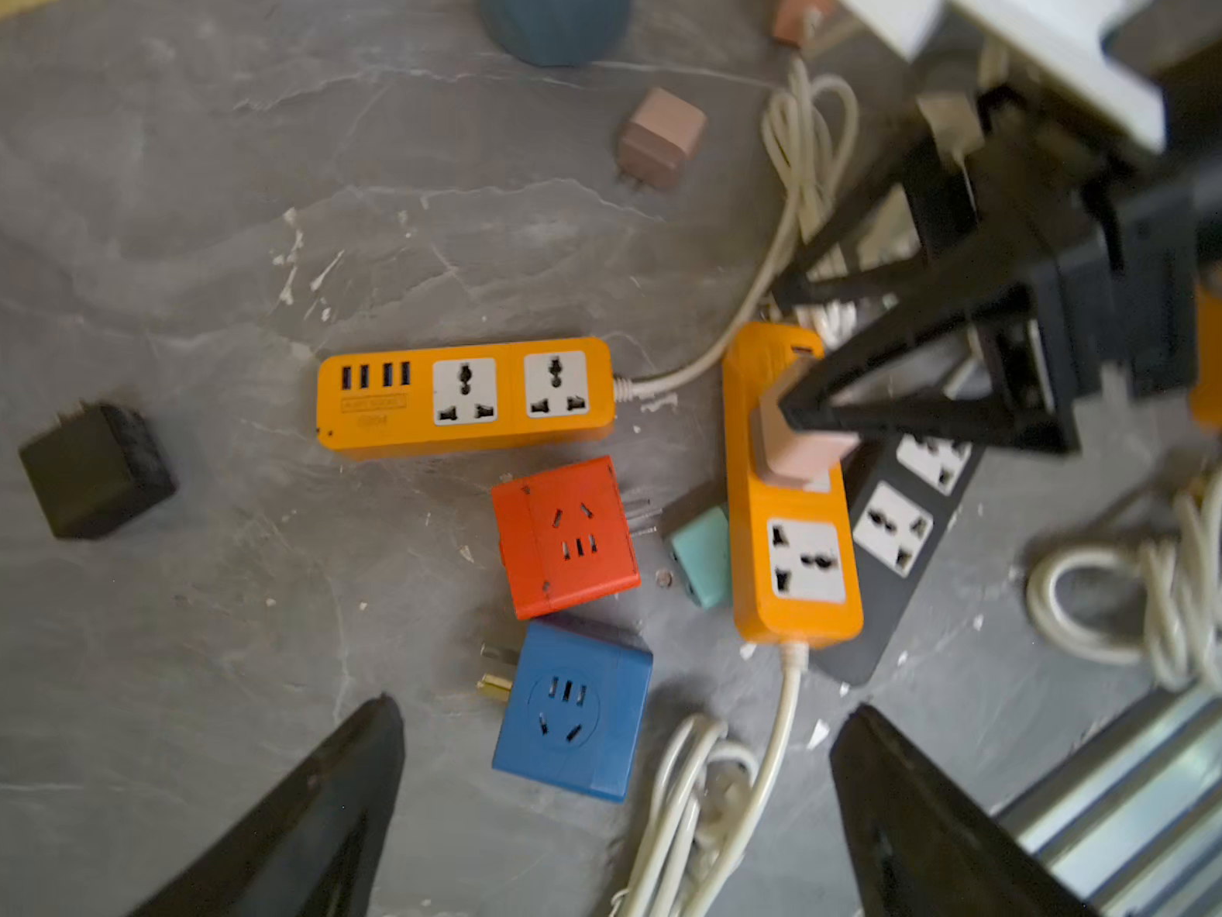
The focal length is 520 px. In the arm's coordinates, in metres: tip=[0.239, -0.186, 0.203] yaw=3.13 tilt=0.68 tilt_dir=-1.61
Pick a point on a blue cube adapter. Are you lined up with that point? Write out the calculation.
Blue cube adapter: pixel (574, 711)
Spot straight below the gripper: (602, 615)
Gap right in the picture: about -0.013 m
Gap up in the picture: about -0.032 m
Picture right, in the arm's axes = (cos(yaw), sin(yaw)) = (cos(3.13), sin(3.13)) = (-1.000, 0.012)
Picture up, in the arm's axes = (-sin(yaw), cos(yaw)) = (-0.012, -1.000)
Move = gap right * picture right + gap up * picture up = -0.013 * (-1.000, 0.012) + (-0.032) * (-0.012, -1.000) = (0.013, 0.032) m
Goal = tip + move = (0.239, -0.186) + (0.013, 0.032) = (0.252, -0.154) m
Length of the move = sqrt(0.013^2 + 0.032^2) = 0.035 m
Lined up (within 0.02 m)? 0.035 >= 0.02, so no
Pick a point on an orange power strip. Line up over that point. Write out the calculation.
Orange power strip: pixel (751, 568)
Spot straight below the gripper: (602, 615)
Gap right in the picture: about 0.063 m
Gap up in the picture: about 0.025 m
Picture right, in the arm's axes = (cos(yaw), sin(yaw)) = (cos(3.13), sin(3.13)) = (-1.000, 0.012)
Picture up, in the arm's axes = (-sin(yaw), cos(yaw)) = (-0.012, -1.000)
Move = gap right * picture right + gap up * picture up = 0.063 * (-1.000, 0.012) + 0.025 * (-0.012, -1.000) = (-0.063, -0.024) m
Goal = tip + move = (0.239, -0.186) + (-0.063, -0.024) = (0.176, -0.210) m
Length of the move = sqrt((-0.063)^2 + (-0.024)^2) = 0.067 m
Lined up already (within 0.02 m)? 0.067 >= 0.02, so no
